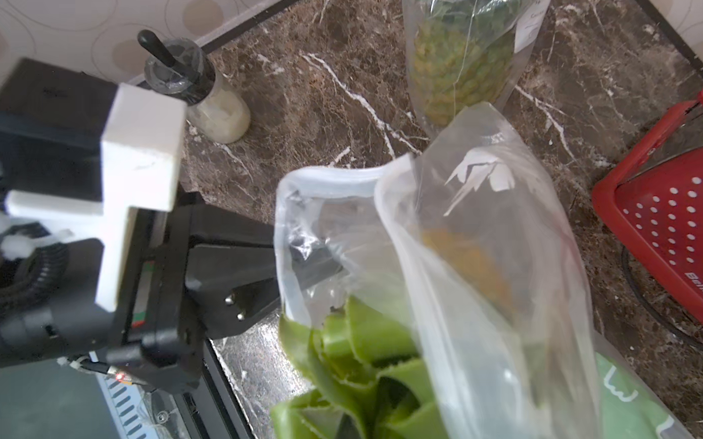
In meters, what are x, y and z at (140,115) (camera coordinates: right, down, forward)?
(-0.068, -0.031, 0.123)

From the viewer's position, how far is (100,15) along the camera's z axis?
494 millimetres

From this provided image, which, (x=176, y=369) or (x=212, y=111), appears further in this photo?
(x=212, y=111)

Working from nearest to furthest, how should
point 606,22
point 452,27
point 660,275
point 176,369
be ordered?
point 176,369 → point 452,27 → point 660,275 → point 606,22

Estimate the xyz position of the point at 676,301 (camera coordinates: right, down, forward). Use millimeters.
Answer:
(383, 90, 348)

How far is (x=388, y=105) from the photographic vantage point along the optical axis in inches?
18.09

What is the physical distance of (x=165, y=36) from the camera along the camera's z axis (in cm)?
55.2

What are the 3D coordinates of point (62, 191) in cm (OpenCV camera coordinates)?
(-9.5, -0.8, 12.8)

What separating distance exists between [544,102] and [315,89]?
0.31m

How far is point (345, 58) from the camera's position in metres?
0.48

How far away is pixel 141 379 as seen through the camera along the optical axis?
174 millimetres

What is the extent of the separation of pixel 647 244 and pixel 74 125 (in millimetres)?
468

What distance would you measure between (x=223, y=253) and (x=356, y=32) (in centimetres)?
41.2

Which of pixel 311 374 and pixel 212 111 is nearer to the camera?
pixel 311 374

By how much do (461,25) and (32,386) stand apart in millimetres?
592

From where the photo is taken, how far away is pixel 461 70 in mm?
320

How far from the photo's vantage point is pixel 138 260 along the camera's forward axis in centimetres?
17.8

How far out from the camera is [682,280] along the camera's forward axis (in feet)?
1.05

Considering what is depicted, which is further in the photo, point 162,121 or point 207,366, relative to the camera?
point 207,366

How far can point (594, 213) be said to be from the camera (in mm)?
385

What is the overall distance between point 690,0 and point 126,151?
2.152ft

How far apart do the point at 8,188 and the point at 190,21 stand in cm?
51.4

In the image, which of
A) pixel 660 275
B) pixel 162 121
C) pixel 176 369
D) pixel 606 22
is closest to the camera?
pixel 162 121
